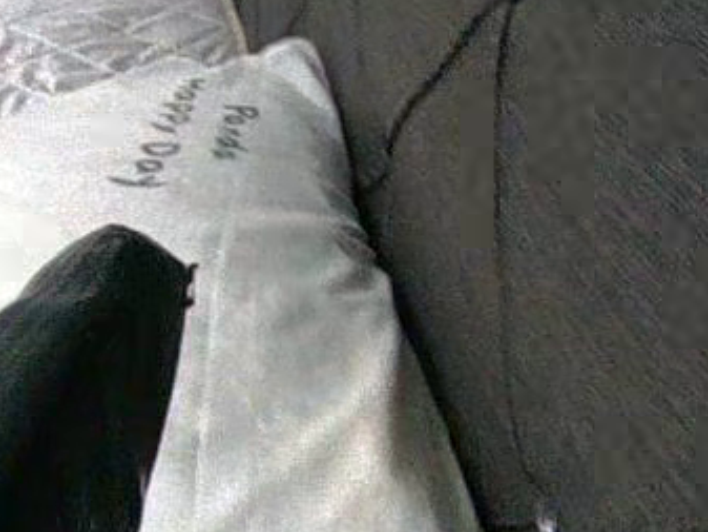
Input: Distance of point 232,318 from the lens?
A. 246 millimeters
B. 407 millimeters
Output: B. 407 millimeters
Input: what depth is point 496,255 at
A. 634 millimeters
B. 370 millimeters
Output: B. 370 millimeters
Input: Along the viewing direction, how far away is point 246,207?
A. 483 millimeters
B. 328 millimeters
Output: A. 483 millimeters
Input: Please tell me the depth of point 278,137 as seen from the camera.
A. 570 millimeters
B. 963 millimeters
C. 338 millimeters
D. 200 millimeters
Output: A. 570 millimeters
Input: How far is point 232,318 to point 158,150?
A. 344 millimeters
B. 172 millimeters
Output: B. 172 millimeters
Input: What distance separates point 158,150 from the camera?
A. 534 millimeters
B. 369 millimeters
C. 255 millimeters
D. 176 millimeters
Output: A. 534 millimeters
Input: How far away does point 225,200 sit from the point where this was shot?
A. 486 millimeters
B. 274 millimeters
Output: A. 486 millimeters
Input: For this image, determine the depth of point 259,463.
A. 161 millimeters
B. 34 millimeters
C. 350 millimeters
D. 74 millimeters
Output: C. 350 millimeters
